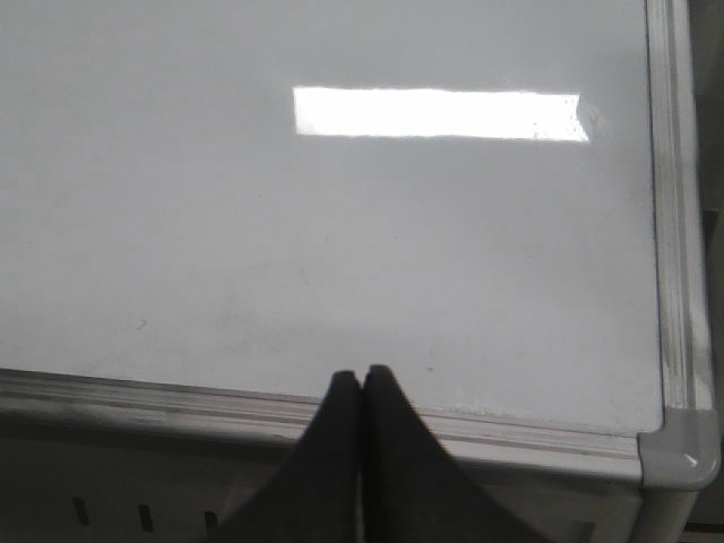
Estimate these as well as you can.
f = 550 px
Prompt: What's the distance to the whiteboard at pixel [283, 226] from the camera position? (in cm) Leave out the unit.
Response: 26.2

Prompt: Estimate depth: the spot at pixel [164, 292]. (in cm) Leave out the unit.
Response: 25.7

Prompt: How far away does the spot at pixel [593, 126] sit from the point where this was shot? (in cm) Leave out the unit.
Response: 26.5

Prompt: What's the camera depth reading for the spot at pixel [129, 146]? (in cm) Leave out the unit.
Response: 27.8

Prompt: At what distance from the camera does the spot at pixel [506, 104] appear? (in cm) Leave out the unit.
Response: 27.1

Prompt: Next, the distance between the whiteboard at pixel [283, 226] and the spot at pixel [164, 292]. (in cm) Leave out the unit.
Response: 6.2

Prompt: Quick one: depth of the spot at pixel [285, 313]? (in cm) Leave out the unit.
Response: 25.1

Prompt: At what distance from the camera does the spot at pixel [451, 97] appear? (in cm) Leave out the unit.
Response: 27.4

